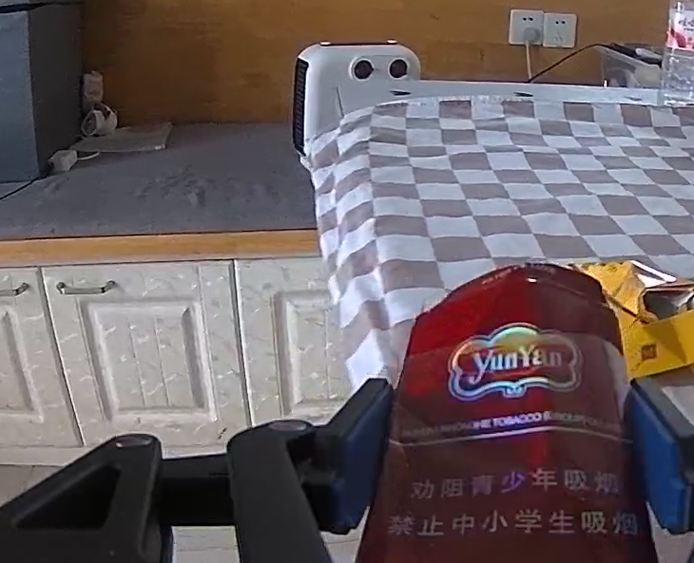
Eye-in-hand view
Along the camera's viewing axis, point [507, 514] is 10.9 centimeters out.
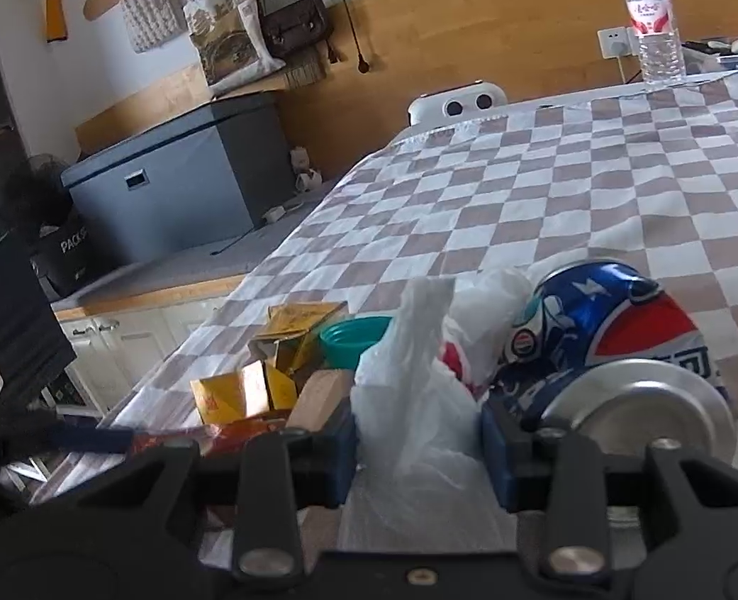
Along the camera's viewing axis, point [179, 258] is 151.6 centimeters out.
